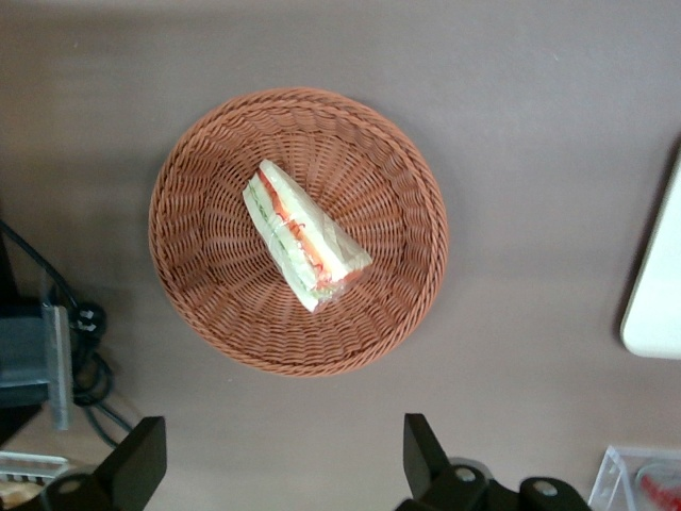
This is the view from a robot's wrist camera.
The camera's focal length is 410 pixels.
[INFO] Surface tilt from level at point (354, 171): 9°
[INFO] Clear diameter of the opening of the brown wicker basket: 26.8 cm
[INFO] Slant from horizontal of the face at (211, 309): 58°
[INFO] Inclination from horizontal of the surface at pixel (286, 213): 42°
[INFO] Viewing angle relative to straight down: 18°
